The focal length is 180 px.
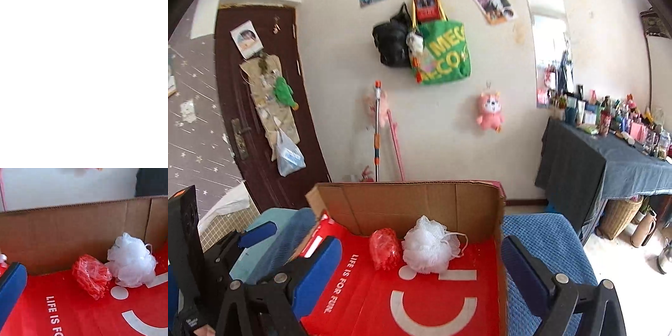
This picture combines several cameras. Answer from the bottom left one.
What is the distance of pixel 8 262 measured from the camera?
313mm

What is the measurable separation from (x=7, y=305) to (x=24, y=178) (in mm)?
1249

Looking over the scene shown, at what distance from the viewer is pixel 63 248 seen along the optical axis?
32.3 cm

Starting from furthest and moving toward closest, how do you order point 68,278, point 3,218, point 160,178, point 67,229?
1. point 160,178
2. point 68,278
3. point 67,229
4. point 3,218

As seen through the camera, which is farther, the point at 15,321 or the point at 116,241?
the point at 116,241

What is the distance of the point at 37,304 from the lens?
0.969ft

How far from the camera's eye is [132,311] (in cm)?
28.6

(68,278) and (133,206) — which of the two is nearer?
(133,206)

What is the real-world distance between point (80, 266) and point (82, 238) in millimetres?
55

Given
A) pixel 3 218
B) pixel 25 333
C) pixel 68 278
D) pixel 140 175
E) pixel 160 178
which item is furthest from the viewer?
pixel 140 175

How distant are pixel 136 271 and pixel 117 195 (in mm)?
1250

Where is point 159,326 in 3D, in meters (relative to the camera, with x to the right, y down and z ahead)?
(0.115, 0.125, 0.260)

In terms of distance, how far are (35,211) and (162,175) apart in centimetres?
108.8

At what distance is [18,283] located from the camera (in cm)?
10.5

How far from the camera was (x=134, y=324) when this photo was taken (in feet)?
0.87

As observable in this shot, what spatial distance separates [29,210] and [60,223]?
54mm

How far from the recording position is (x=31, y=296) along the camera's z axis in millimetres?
303

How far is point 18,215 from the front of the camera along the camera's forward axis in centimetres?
26.2

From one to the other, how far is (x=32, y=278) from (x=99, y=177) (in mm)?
1148

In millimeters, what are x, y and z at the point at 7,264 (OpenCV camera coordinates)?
(-138, 27, 313)

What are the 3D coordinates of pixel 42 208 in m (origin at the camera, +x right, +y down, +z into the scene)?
(-0.063, -0.064, 0.266)

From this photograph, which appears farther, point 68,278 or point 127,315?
point 68,278

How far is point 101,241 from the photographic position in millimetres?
335
